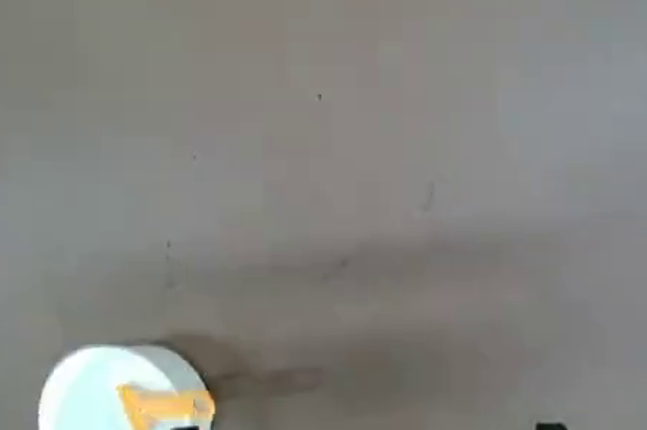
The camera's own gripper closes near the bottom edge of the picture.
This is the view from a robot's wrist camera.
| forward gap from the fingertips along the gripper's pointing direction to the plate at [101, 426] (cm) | 24.8 |
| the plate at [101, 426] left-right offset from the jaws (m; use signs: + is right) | -0.219 |
